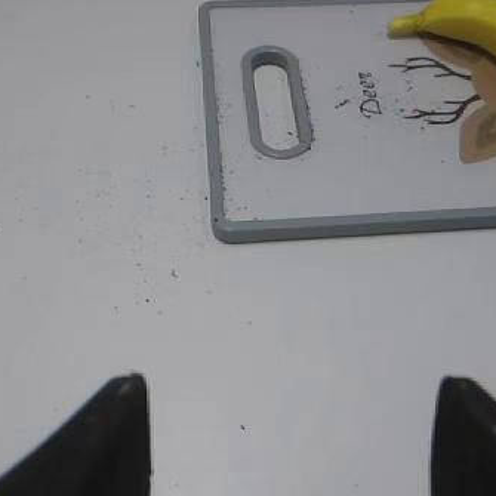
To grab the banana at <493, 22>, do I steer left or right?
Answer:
I'd say right.
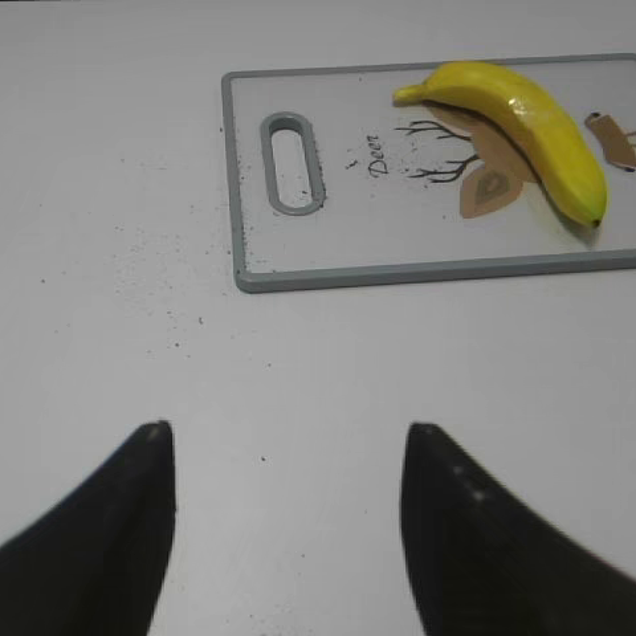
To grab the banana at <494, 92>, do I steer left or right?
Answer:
I'd say right.
